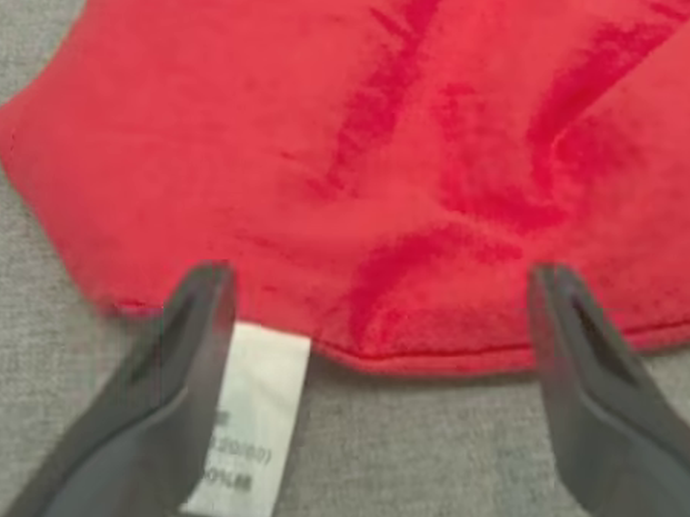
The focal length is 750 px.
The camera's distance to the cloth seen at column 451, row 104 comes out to 16.8 cm.
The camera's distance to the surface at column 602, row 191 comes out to 14.3 cm.
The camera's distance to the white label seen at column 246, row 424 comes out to 12.2 cm.
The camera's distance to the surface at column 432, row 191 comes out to 15.4 cm.
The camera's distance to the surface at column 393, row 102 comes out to 16.4 cm.
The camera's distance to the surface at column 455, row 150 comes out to 15.9 cm.
